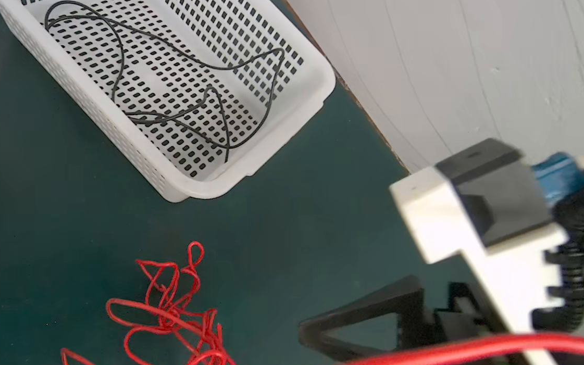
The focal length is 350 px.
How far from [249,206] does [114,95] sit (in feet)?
0.652

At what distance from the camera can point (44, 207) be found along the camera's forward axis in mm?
293

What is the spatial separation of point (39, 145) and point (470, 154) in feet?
1.186

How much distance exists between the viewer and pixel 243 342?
33.9cm

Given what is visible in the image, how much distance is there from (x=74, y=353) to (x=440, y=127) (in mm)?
583

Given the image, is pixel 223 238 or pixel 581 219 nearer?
pixel 581 219

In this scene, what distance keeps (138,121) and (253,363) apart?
0.272 meters

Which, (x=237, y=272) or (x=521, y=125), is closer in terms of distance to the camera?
(x=237, y=272)

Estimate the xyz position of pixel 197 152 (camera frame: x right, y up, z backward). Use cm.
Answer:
(-11.5, 3.4, -40.6)

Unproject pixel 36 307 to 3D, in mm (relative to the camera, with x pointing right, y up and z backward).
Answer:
(-214, -98, -257)

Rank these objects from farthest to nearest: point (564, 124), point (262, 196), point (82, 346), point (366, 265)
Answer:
point (564, 124) → point (366, 265) → point (262, 196) → point (82, 346)

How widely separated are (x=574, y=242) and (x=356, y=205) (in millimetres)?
357

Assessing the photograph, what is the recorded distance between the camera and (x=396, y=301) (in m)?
0.223

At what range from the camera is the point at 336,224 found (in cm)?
47.4

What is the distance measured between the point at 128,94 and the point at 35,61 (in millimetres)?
104

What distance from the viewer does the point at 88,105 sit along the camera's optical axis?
324 millimetres

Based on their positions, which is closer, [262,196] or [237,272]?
[237,272]

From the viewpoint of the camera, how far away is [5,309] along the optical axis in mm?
245

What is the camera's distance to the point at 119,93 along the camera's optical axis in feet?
1.271

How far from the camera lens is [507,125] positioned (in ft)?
1.828

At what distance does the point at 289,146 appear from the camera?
0.496 meters

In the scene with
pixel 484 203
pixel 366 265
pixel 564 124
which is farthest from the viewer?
pixel 564 124

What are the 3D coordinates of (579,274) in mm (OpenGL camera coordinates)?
(107, -33, -156)
